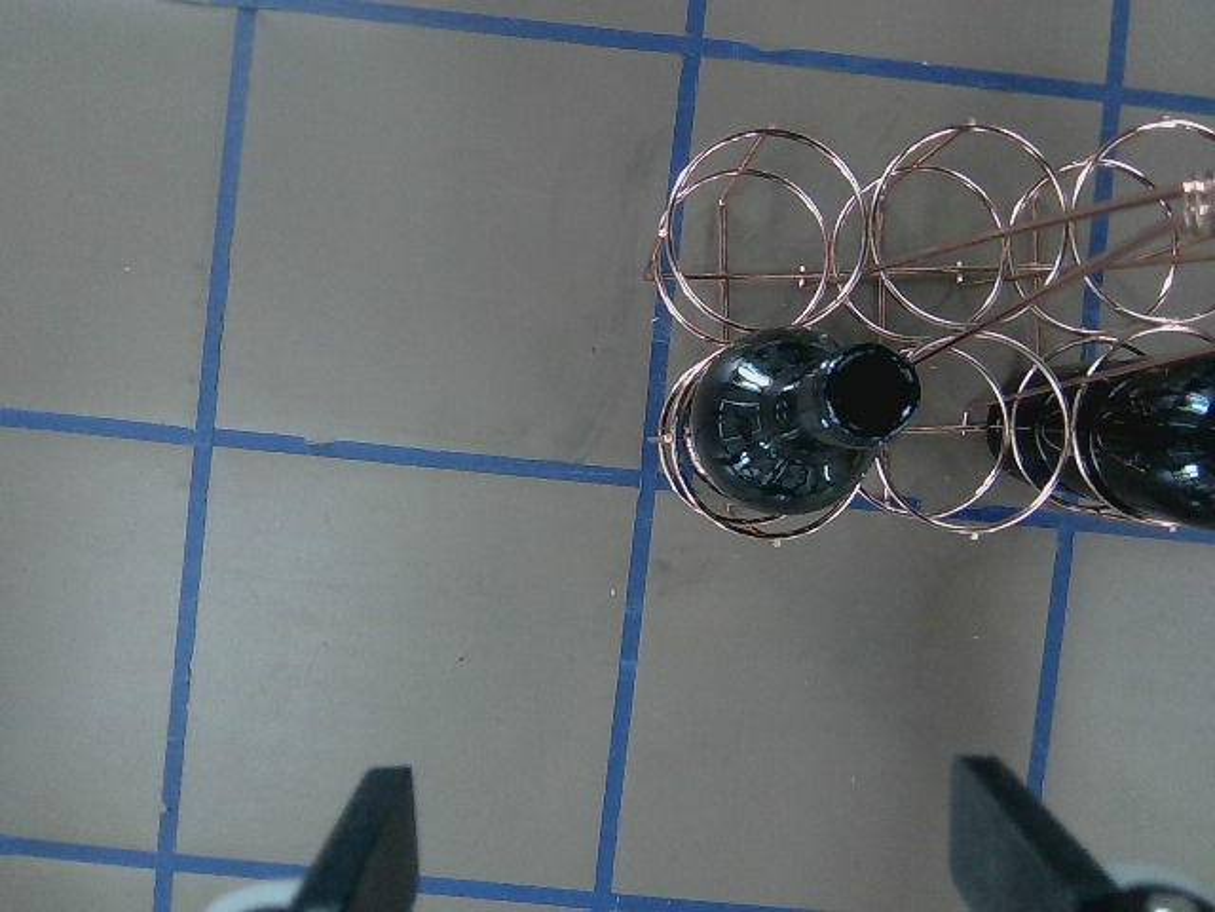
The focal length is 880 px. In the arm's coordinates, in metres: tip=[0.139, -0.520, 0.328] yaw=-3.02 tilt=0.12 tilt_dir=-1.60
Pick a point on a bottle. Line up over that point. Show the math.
Bottle: pixel (832, 418)
Going straight down, the gripper lands at: (626, 574)
Error right in the image ≈ 0.048 m
Error up in the image ≈ 0.070 m
Image right, in the arm's axes = (cos(yaw), sin(yaw)) = (cos(-3.02), sin(-3.02)) = (-0.993, -0.121)
Image up, in the arm's axes = (-sin(yaw), cos(yaw)) = (0.121, -0.993)
Move = error right × image right + error up × image up = 0.048 × (-0.993, -0.121) + 0.070 × (0.121, -0.993) = (-0.039, -0.075) m
Target = tip + move = (0.139, -0.520) + (-0.039, -0.075) = (0.100, -0.595) m
Distance to move = √((-0.039)² + (-0.075)²) = 0.085 m
Lined up to begin with (within 0.02 m)? 0.085 ≥ 0.02, so no
